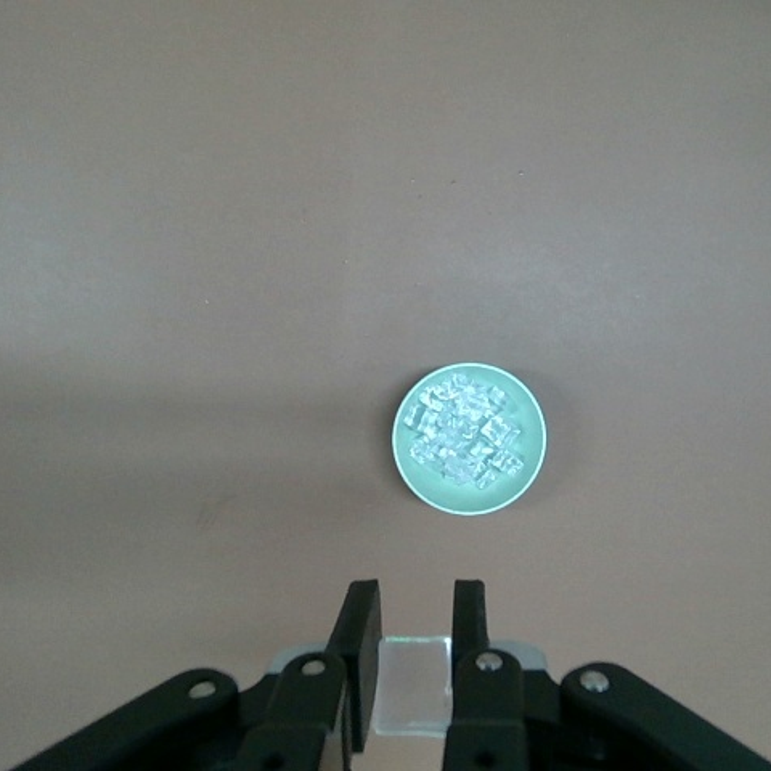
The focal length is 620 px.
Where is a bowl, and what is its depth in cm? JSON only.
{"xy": [429, 482], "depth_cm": 57.4}
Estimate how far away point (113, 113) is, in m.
0.555
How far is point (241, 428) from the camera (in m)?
0.586
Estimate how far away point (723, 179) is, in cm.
58.2
